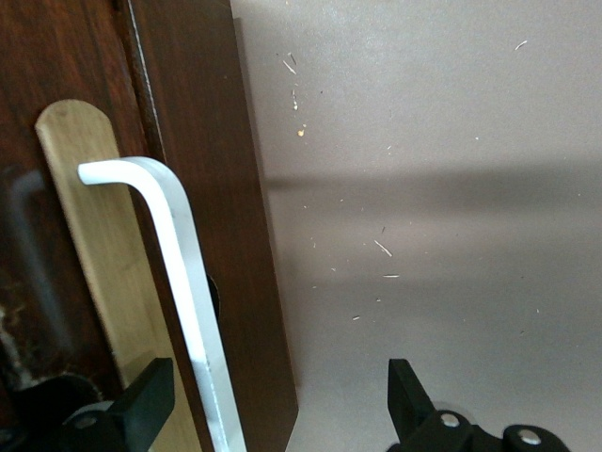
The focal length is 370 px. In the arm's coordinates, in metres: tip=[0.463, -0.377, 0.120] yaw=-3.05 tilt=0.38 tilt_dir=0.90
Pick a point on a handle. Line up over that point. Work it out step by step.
Handle: pixel (179, 264)
Spot straight below the gripper: (334, 254)
Gap right in the picture ≈ -0.024 m
Gap up in the picture ≈ 0.063 m, after correcting for the viewing angle (in raw pixels, the point is below the landing spot)
Picture right, in the arm's axes = (cos(yaw), sin(yaw)) = (cos(-3.05), sin(-3.05)) = (-0.996, -0.091)
Picture up, in the arm's axes = (-sin(yaw), cos(yaw)) = (0.091, -0.996)
Move = gap right × picture right + gap up × picture up = -0.024 × (-0.996, -0.091) + 0.063 × (0.091, -0.996) = (0.030, -0.061) m
New position = tip + move = (0.463, -0.377) + (0.030, -0.061) = (0.493, -0.438) m
Length of the move = √(0.030² + (-0.061)²) = 0.068 m
Already lined up (within 0.02 m)? 0.068 ≥ 0.02, so no
